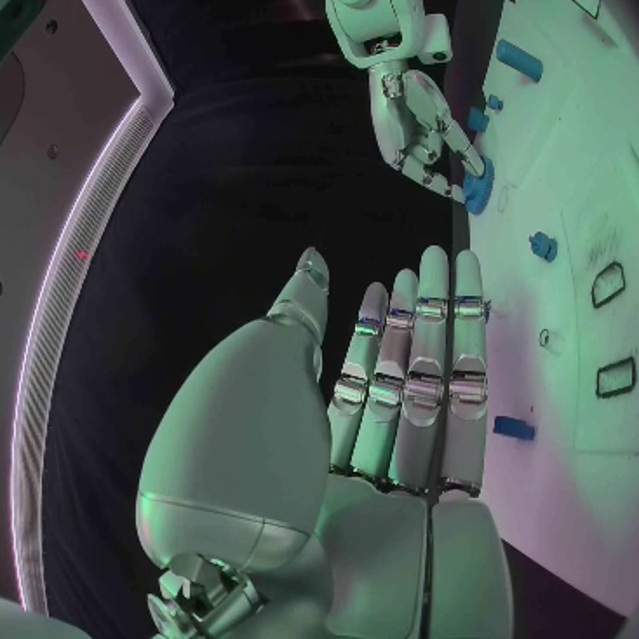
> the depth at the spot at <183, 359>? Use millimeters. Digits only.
675
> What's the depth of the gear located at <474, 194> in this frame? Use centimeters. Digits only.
25.4
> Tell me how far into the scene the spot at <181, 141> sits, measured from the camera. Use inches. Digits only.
37.3
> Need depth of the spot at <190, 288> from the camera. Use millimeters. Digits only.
729
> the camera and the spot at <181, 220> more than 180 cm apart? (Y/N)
N
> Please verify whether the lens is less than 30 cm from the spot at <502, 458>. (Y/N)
Y
